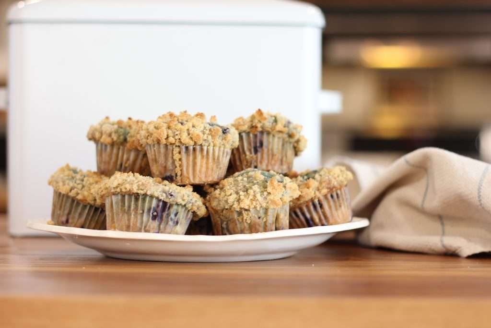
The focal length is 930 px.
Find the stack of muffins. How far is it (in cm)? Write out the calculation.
Position in the image: (198, 178)
Edge pixels: (50, 178), (350, 178)
Size in the image = 350 - 50 = 300 px
Real size ≈ 21.0 cm
Distance from the camera = focal length · real size / size in the image = 930 · 21.0 / 300 = 65.1 cm
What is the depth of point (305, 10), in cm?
81.3
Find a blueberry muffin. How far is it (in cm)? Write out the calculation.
Position in the image: (149, 204)
Edge pixels: (99, 192), (206, 213)
Size in the image = √((206 - 99)² + (213 - 192)²) = 109 px
Real size ≈ 7.2 cm
Distance from the camera = focal length · real size / size in the image = 930 · 7.2 / 109 = 61.4 cm
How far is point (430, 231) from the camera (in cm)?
70.4
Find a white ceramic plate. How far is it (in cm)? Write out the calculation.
Position in the image: (199, 244)
Edge pixels: (29, 227), (368, 222)
Size in the image = √((368 - 29)² + (227 - 222)²) = 339 px
Real size ≈ 22.2 cm
Distance from the camera = focal length · real size / size in the image = 930 · 22.2 / 339 = 60.9 cm
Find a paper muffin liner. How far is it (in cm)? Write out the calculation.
Position in the image: (146, 214)
Edge pixels: (105, 210), (190, 220)
Size in the image = √((190 - 105)² + (220 - 210)²) = 86 px
Real size ≈ 5.6 cm
Distance from the camera = focal length · real size / size in the image = 930 · 5.6 / 86 = 60.6 cm
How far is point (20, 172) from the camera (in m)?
0.80
